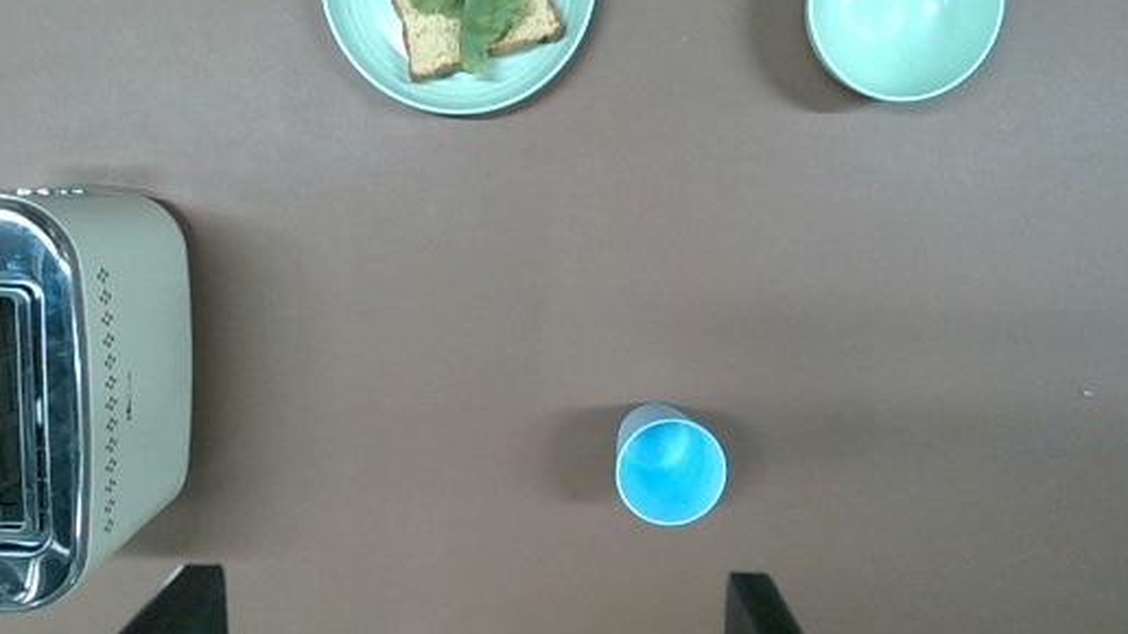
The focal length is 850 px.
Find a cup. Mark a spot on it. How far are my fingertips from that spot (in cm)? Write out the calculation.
Where the fingertips would meet: at (478, 618), depth ~ 16.4 cm
Cup: at (667, 468), depth ~ 64.4 cm
Ahead = object depth - fingertip depth = 64.4 - 16.4 = 48.0 cm
Right of the fingertips ~ 11.4 cm
Down from the fingertips ~ 6.8 cm
Distance = sqrt(ahead**2 + right**2 + down**2) = sqrt(48.0**2 + 11.4**2 + 6.8**2) = 49.8 cm
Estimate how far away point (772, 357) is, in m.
0.665
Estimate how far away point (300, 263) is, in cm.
65.6
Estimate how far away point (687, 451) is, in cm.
63.4
